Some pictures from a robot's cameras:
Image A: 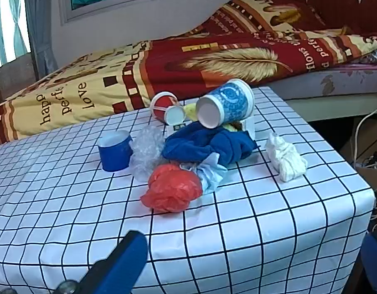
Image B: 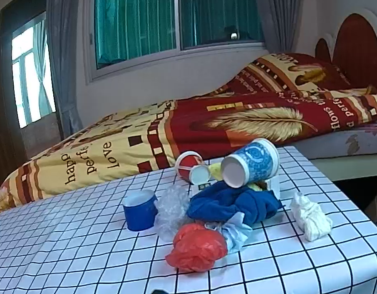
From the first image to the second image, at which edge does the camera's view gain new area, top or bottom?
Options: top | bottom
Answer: top
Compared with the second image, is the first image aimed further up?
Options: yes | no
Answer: no
